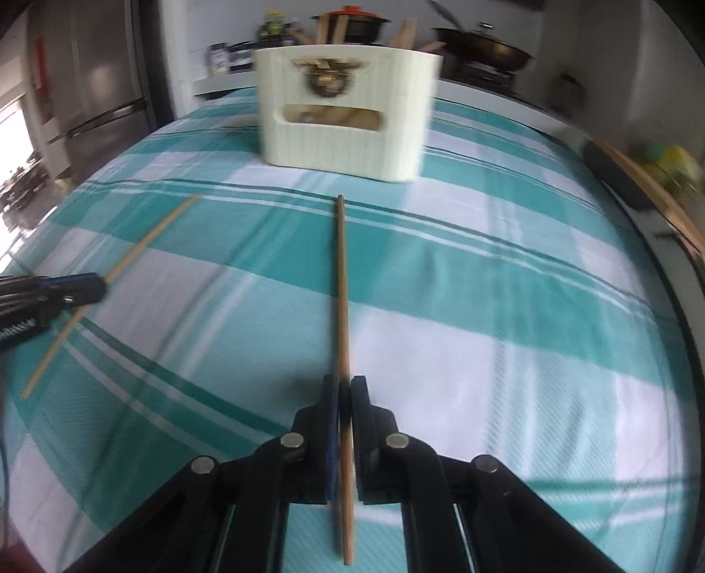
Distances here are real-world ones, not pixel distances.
**Question:** need distance the point at [447, 135] to the point at [238, 120]
No need to be exact. Write numbers in words.
**Answer:** thirty-four centimetres

**Question:** how far the point at [156, 313] from the point at [463, 323]
No need to be exact. Write numbers in words.
**Answer:** eighteen centimetres

**Question:** How far back from the lens is the point at [156, 313]? No need to be exact. Write numbers in words.
**Answer:** fifteen centimetres

**Question:** What's the depth to the point at [429, 401]? No need to be exact. Write numbers in words.
**Answer:** twelve centimetres

